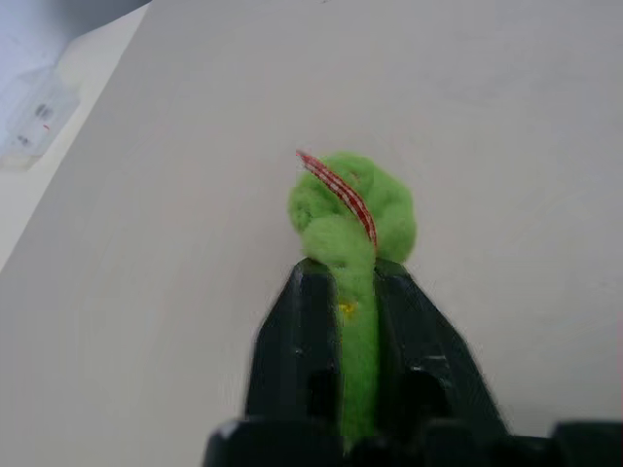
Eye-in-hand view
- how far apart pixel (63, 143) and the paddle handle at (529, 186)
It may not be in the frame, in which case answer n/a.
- n/a
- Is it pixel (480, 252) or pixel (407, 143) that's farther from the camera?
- Pixel (407, 143) is the more distant one.
